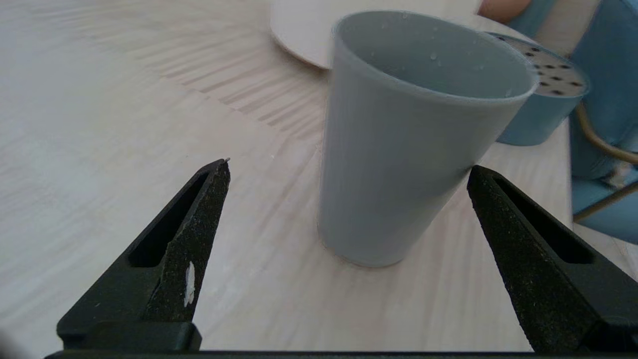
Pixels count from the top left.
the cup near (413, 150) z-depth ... 116 mm
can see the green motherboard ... no
